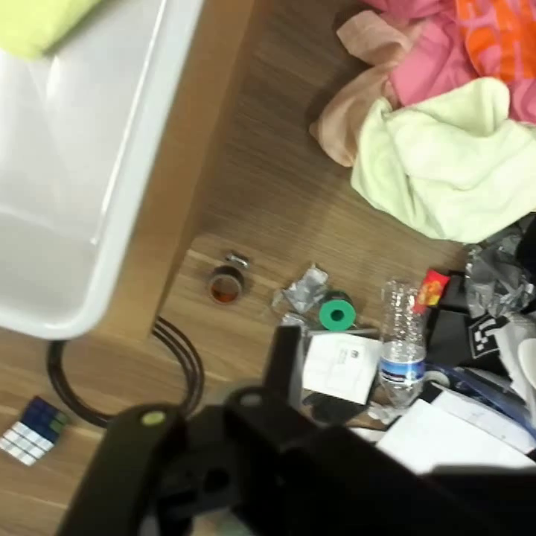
The peach cloth near (377,36) stays put; if you carried the plastic tub near (13,140) there, would you move it right or left across the image?
right

Is the plastic tub near (13,140) sitting left or right of the pale green cloth near (459,168) in the photo?
left

Is the pale green cloth near (459,168) under 0.29 m across? Reply YES or NO.
YES

